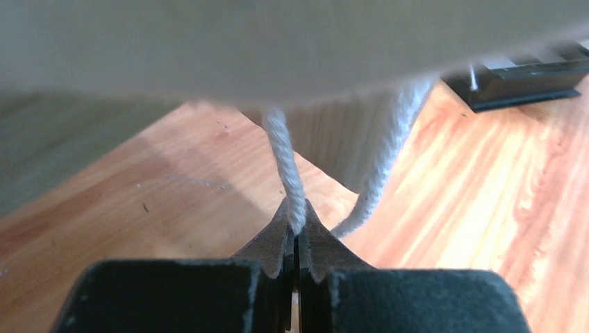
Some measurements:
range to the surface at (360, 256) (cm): 17.1
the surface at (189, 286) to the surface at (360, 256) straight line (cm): 15.1
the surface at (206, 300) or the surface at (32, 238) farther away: surface at (32, 238)
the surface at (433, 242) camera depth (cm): 18.4
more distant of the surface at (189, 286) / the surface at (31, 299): surface at (31, 299)
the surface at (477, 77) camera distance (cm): 26.8
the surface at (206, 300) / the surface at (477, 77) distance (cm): 30.7
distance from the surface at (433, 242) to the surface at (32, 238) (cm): 22.1
